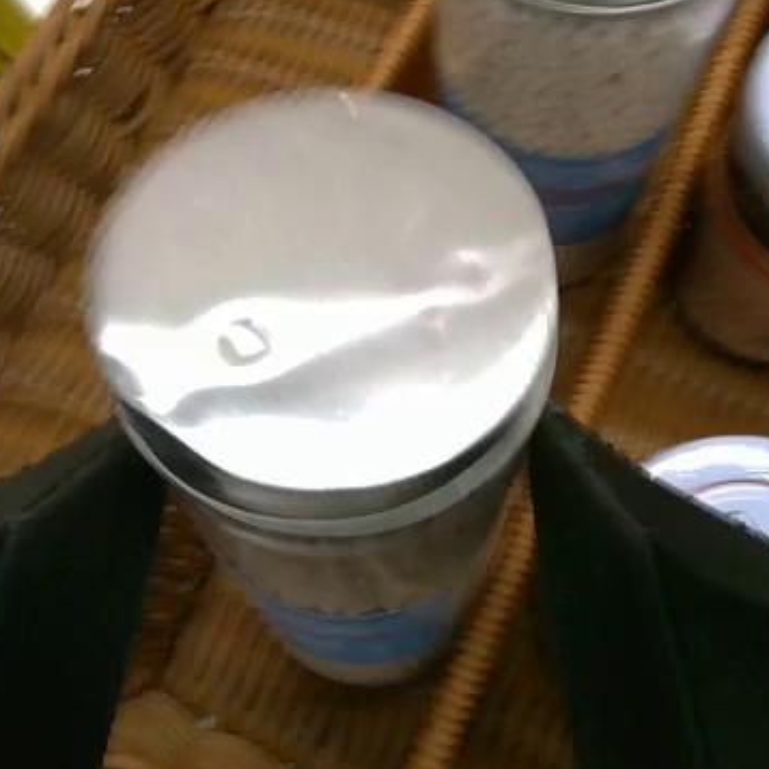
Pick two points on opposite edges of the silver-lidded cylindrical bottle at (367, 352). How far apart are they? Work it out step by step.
Actual size: about 5.4 cm
Opposite edges: (174, 490), (544, 227)
Size in the image = sqrt((544 - 174)^2 + (490 - 227)^2) = 454 px
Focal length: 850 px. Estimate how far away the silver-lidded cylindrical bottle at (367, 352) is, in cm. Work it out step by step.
Depth = focal length * actual size / size in the image = 850 * 5.4 / 454 = 10.1 cm
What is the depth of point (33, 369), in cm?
27.5
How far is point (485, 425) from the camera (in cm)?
9.2
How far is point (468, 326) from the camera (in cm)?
9.6
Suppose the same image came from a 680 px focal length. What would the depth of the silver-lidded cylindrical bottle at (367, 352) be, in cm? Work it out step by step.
Depth = focal length * actual size / size in the image = 680 * 5.4 / 454 = 8.1 cm
